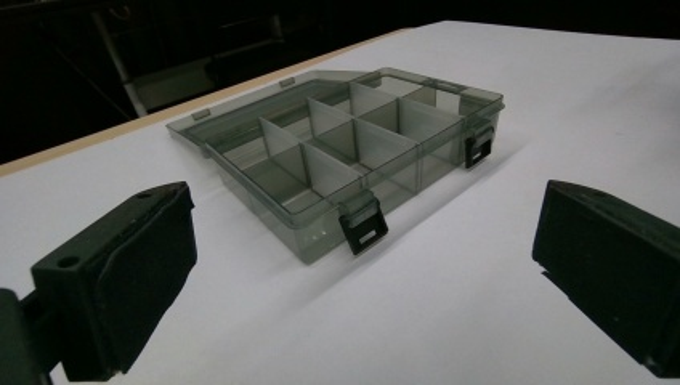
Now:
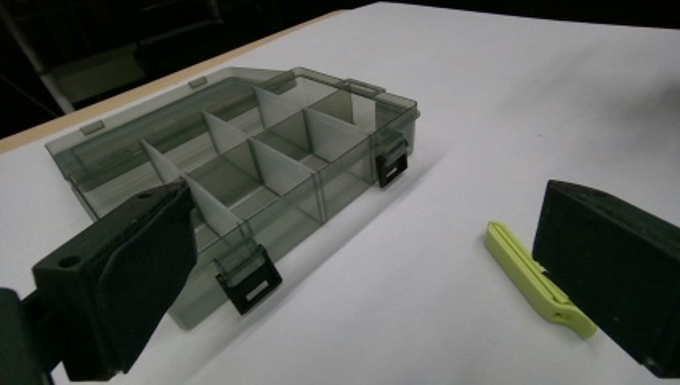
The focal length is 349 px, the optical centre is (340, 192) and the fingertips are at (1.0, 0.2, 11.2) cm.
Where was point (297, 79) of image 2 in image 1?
[382, 78]
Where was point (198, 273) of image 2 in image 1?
[319, 217]
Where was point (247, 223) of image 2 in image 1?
[366, 177]
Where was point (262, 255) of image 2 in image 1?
[375, 205]
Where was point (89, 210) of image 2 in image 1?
[228, 165]
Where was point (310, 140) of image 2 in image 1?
[399, 126]
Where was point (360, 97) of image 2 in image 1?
[445, 92]
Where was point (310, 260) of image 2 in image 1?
[407, 221]
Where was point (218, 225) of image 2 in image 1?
[326, 186]
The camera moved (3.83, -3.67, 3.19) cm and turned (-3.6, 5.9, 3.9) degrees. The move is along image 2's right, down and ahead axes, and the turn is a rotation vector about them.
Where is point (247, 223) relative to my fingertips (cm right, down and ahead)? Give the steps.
Match in image 1: (366, 177)
Lens distortion: small
Without the rotation = (366, 177) rotated by (3.6, -5.9, -3.9) degrees = (328, 154)
Parallax in x = 328 − 247 = 81 px
Pixels from centre = 328 − 340 = -12 px
Depth = (focal length × move right − pixels from centre × move ahead) ÷ parallax = (349 × 3.83 − (-12) × 3.19) ÷ 81 = (1336.67 − (-38.28)) ÷ 81 = 1374.95 ÷ 81 = 17.0 cm
Right of the camera = (x − centre x) × depth ÷ focal length = (247 − 340) × 17.0 ÷ 349 = -4.5 cm
Down from the camera = (y − centre y) × depth ÷ focal length = (223 − 192) × 17.0 ÷ 349 = 1.5 cm
From the fingertips = (right, down, depth) − fingertips = (-4.5, 1.5, 17.0) − (1.0, 0.2, 11.2) = (-5.5, 1.3, 5.8) cm
Between the fingers? no
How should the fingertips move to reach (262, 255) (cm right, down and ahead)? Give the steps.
Match in image 1: (375, 205)
Lens distortion: small
Without the rotation = (375, 205) rotated by (3.6, -5.9, -3.9) degrees = (339, 182)
Parallax in x = 339 − 262 = 77 px
Pixels from centre = 339 − 340 = -1 px
Depth = (focal length × move right − pixels from centre × move ahead) ÷ parallax = (349 × 3.83 − (-1) × 3.19) ÷ 77 = (1336.67 − (-3.19)) ÷ 77 = 1339.86 ÷ 77 = 17.4 cm
Right of the camera = (x − centre x) × depth ÷ focal length = (262 − 340) × 17.4 ÷ 349 = -3.9 cm
Down from the camera = (y − centre y) × depth ÷ focal length = (255 − 192) × 17.4 ÷ 349 = 3.1 cm
From the fingertips = (right, down, depth) − fingertips = (-3.9, 3.1, 17.4) − (1.0, 0.2, 11.2) = (-4.9, 2.9, 6.2) cm
Between the fingers? no
